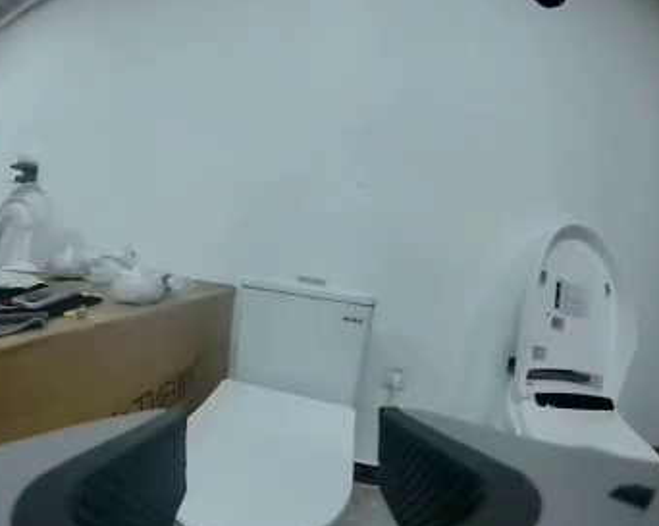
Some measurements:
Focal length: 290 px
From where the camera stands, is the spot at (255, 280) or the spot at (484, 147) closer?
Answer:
The spot at (255, 280) is the nearer one.
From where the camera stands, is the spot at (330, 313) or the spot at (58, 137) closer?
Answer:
The spot at (330, 313) is the nearer one.
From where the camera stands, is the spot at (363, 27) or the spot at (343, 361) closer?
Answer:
The spot at (343, 361) is the nearer one.
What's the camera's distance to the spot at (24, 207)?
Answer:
Roughly 81.2 centimetres.
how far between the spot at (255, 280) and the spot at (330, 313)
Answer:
Best guess: 21.4 centimetres.
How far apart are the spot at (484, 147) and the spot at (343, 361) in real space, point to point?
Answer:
Estimated: 80.4 centimetres.
